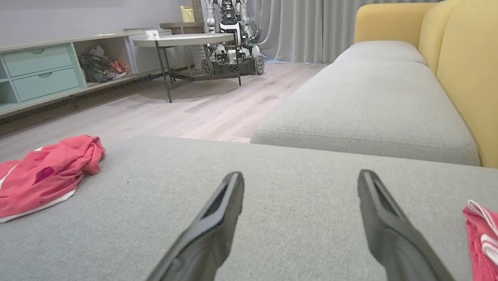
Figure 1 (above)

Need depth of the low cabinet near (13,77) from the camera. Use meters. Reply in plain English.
1.81 metres from the camera.
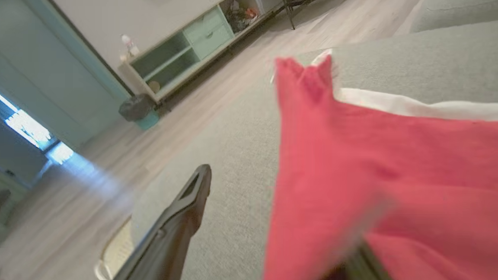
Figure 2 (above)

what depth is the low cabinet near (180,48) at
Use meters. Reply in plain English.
Looks like 1.94 metres.
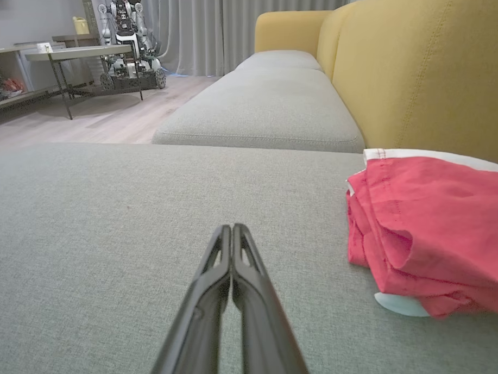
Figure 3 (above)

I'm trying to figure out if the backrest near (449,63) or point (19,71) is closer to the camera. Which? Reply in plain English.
The nearer one is the backrest near (449,63).
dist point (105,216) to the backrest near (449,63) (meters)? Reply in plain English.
Estimated: 0.60 metres.
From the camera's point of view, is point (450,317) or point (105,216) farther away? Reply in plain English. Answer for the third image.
Point (105,216) is farther.
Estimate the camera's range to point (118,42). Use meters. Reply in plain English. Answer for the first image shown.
2.41 metres from the camera.
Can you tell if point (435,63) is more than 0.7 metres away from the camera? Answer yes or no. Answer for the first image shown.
Yes
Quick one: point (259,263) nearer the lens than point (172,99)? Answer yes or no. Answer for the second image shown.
Yes
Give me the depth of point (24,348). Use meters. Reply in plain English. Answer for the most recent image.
Somewhere near 0.18 metres.
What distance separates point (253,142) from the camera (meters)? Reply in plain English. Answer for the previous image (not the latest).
It's 0.28 metres away.
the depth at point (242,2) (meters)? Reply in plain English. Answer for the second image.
The depth is 2.18 metres.
